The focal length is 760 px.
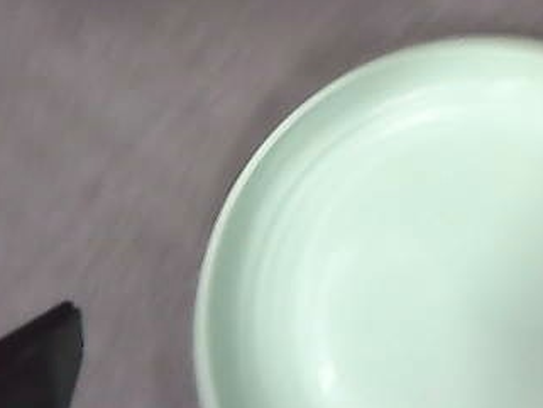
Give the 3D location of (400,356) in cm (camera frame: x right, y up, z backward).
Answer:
(4.8, -5.7, -28.9)

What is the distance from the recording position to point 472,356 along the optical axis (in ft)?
0.930

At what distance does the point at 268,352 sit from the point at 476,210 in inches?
3.77

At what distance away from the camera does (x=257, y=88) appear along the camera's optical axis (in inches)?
12.81

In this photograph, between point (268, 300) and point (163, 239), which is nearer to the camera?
point (268, 300)

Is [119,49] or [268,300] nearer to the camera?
[268,300]

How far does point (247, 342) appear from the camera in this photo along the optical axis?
293 millimetres

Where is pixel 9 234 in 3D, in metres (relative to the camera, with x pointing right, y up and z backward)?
(-0.111, -0.012, -0.337)

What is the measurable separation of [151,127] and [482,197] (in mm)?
143

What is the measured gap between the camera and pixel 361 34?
1.051ft

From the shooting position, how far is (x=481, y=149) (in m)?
0.293

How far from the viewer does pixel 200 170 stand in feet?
1.064

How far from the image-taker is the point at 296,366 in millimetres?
294

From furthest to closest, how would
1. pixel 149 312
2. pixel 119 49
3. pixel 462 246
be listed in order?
pixel 119 49, pixel 149 312, pixel 462 246

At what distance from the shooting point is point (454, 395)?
0.283m

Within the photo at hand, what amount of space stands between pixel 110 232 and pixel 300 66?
0.348ft

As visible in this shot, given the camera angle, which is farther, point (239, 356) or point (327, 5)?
point (327, 5)

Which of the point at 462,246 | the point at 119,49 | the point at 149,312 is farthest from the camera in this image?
the point at 119,49

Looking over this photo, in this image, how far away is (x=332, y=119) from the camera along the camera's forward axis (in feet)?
0.968

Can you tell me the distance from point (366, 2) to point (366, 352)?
0.479 feet

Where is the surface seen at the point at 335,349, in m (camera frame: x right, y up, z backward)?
(0.024, -0.055, -0.293)

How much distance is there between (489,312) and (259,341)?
0.285 ft

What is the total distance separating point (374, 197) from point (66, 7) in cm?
16.9
